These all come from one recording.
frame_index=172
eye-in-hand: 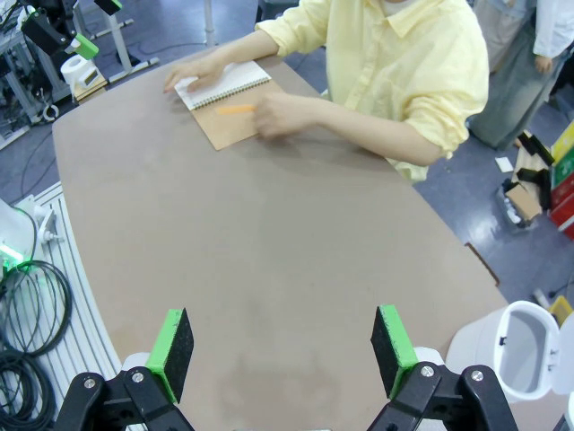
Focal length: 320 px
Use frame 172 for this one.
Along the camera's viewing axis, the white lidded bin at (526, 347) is 38.9 cm out.
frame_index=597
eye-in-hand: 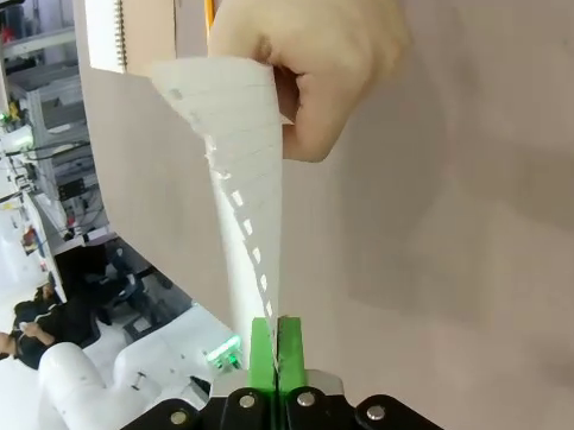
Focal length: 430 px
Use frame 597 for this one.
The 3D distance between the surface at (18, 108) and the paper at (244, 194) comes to 251.3 cm.
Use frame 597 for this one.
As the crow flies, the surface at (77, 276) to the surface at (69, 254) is 18.1 cm.
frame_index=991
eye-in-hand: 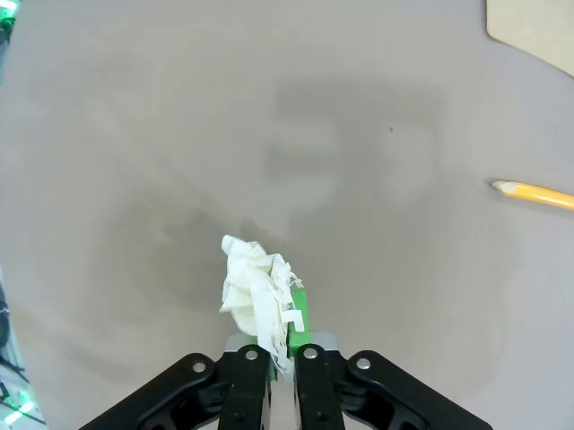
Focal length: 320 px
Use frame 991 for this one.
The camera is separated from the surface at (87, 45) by 15.1 cm.
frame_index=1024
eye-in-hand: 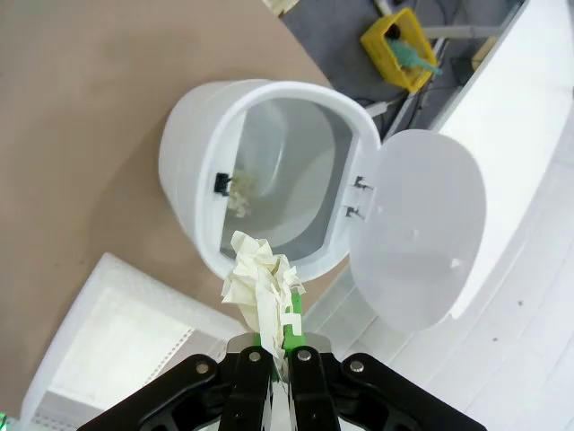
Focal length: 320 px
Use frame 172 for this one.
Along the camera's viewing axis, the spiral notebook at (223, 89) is 69.3 cm out.
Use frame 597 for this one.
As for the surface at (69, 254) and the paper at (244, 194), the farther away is the surface at (69, 254).
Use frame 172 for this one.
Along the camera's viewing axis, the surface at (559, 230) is 164.4 cm out.
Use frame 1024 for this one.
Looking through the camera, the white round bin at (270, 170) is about 33.0 cm away.
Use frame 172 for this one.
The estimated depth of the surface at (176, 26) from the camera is 248.6 cm.
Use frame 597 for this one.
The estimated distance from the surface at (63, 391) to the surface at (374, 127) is 70.9 cm.
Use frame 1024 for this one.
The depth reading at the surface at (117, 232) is 27.8 cm.
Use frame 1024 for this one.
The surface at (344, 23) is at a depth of 125.0 cm.
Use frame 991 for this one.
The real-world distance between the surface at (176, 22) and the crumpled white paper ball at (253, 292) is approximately 14.3 cm.
